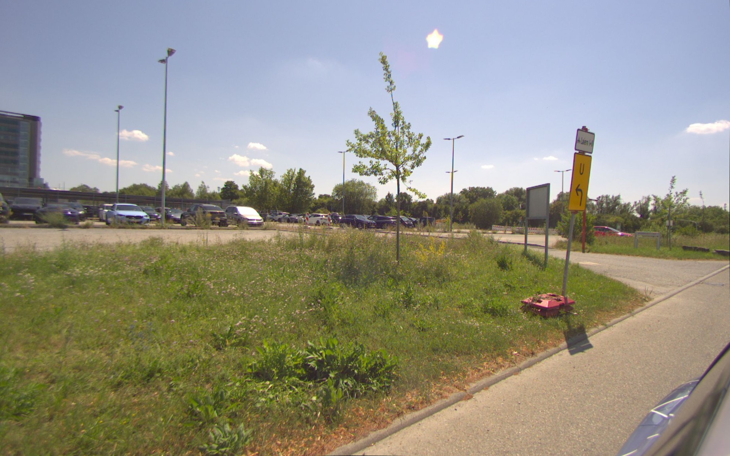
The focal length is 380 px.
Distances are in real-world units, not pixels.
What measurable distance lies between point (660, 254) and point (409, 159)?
17.4m

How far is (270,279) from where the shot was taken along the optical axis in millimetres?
5956

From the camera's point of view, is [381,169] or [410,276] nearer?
[410,276]

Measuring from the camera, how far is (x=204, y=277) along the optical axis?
593 cm

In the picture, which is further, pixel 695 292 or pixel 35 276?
pixel 695 292

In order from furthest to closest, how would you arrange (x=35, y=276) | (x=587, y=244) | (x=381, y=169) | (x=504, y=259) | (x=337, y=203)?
(x=337, y=203), (x=587, y=244), (x=504, y=259), (x=381, y=169), (x=35, y=276)

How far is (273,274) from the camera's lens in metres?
6.51

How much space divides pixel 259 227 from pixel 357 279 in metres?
20.7

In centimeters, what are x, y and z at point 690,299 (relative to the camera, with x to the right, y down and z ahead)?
(695, 153, 793)

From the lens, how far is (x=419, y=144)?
302 inches

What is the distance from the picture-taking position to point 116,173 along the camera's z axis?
116 feet

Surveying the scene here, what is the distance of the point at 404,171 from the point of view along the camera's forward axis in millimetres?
8837

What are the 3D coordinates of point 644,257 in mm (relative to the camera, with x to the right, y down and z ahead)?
(12954, 1473, 17198)

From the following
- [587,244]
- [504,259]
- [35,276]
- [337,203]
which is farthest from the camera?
[337,203]

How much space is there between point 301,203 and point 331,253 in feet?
188

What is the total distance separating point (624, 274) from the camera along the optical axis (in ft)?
37.8

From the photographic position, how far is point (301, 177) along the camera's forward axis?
63962 millimetres

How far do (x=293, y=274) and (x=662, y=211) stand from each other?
93.2ft

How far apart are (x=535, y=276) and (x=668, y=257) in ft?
44.7

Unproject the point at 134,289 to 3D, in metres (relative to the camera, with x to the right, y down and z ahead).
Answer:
(-3.24, 0.91, 5.41)

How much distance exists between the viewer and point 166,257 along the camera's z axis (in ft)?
22.7

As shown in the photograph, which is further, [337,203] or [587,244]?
[337,203]

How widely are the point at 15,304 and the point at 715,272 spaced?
18.0 meters
